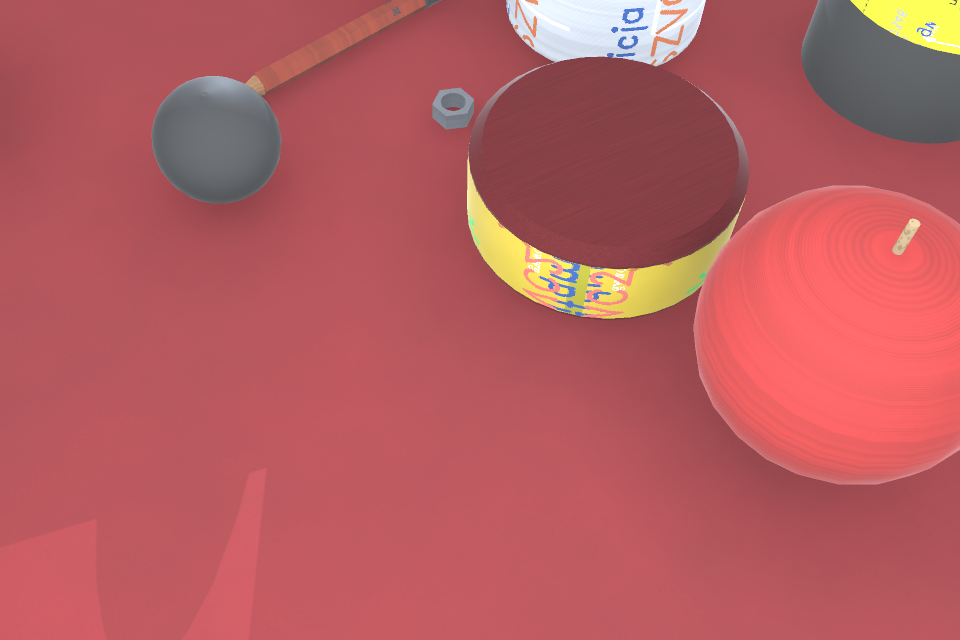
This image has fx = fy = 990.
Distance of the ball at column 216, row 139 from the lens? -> 29.5 cm or so.
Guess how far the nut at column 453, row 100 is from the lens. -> The camera is 34.9 cm from the nut at column 453, row 100.
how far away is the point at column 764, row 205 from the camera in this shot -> Its depth is about 33.0 cm.
